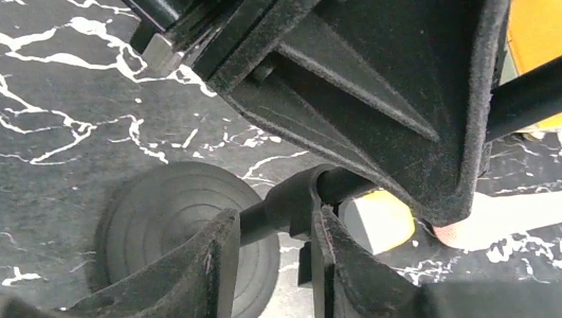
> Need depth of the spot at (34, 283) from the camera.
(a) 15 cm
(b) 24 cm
b
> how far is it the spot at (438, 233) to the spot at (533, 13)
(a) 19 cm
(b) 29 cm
a
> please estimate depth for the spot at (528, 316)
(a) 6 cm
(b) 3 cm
b
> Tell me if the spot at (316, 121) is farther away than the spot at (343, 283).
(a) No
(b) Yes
b
